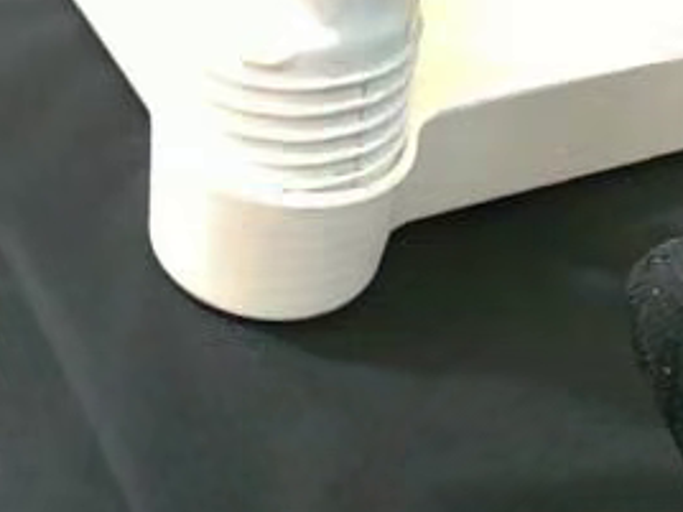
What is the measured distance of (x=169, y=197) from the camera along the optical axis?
21.9 centimetres

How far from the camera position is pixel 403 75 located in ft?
0.657

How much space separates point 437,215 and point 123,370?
3.71 inches

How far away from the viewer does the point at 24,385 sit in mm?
206

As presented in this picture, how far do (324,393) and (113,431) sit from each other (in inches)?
1.73

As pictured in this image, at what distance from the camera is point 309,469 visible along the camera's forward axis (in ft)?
0.667

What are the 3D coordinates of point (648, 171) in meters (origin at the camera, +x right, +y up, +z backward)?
(0.085, 0.024, -0.299)

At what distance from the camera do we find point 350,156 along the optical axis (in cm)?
20.3

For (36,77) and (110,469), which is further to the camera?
(36,77)

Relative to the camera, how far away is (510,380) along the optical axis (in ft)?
0.752

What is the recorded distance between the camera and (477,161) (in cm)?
25.0

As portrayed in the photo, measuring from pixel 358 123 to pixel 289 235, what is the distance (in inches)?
1.12

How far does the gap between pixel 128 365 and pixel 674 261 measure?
0.139m

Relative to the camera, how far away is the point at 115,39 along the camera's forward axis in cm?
26.9

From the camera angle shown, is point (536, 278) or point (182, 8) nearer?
point (182, 8)

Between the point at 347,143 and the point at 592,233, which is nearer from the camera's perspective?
the point at 347,143

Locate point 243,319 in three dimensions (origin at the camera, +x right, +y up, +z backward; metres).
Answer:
(-0.022, -0.014, -0.229)

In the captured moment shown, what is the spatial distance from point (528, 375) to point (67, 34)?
17.4 cm

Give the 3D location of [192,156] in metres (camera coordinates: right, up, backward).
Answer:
(-0.030, 0.020, -0.207)

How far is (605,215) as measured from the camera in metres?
0.280

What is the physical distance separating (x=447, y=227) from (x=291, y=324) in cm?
5.5
